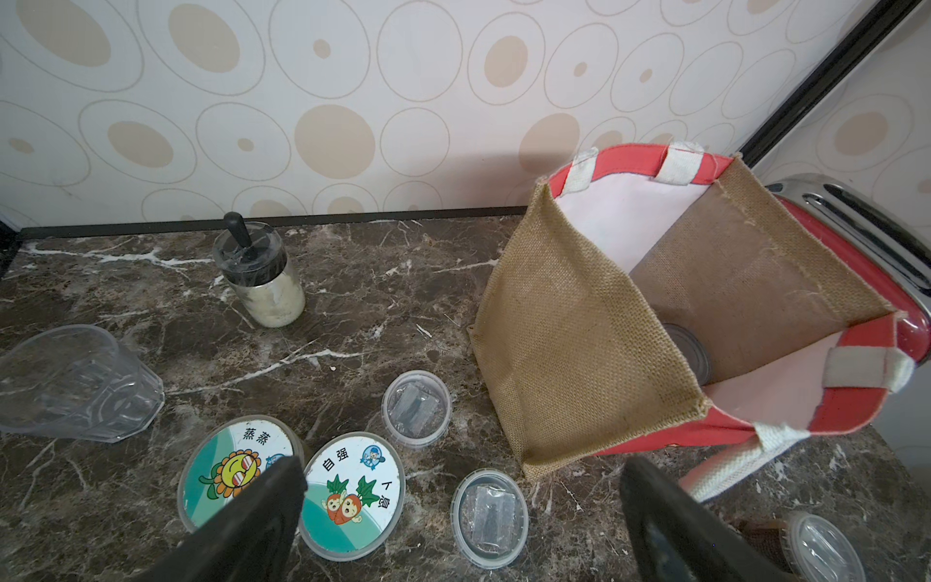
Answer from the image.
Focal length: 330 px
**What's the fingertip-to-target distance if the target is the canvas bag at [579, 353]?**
17.9 centimeters

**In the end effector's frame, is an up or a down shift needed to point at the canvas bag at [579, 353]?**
down

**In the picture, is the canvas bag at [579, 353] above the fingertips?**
yes

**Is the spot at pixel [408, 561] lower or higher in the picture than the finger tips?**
lower

